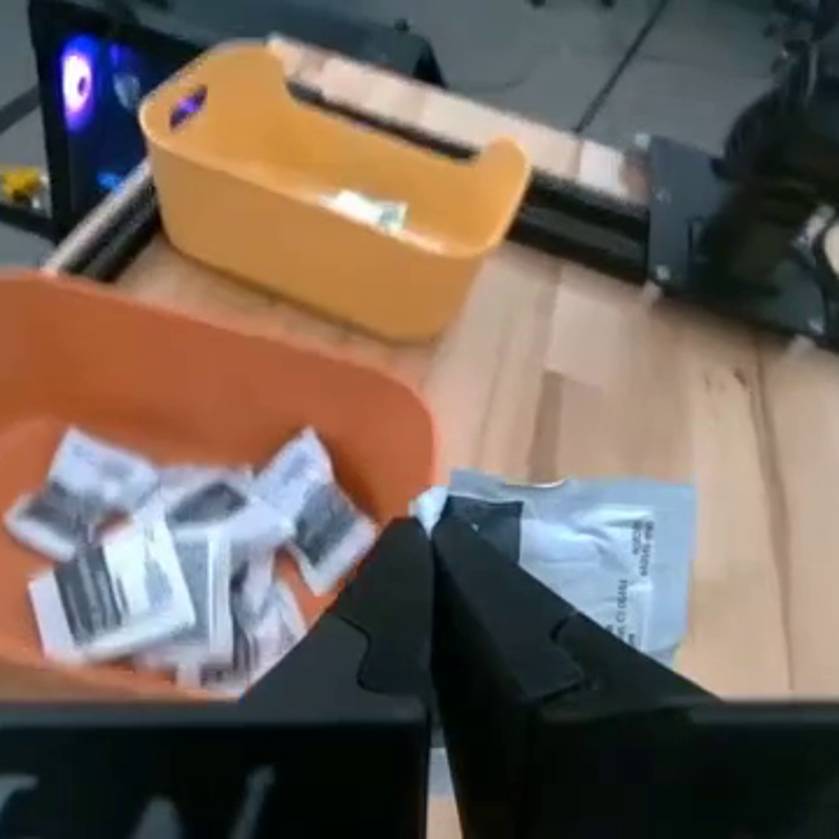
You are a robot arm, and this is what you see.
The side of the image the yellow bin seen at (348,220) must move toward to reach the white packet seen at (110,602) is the left.
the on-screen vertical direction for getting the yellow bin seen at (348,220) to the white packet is down
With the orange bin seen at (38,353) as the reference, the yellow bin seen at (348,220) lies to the right in the picture.
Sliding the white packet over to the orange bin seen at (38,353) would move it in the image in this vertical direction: up.
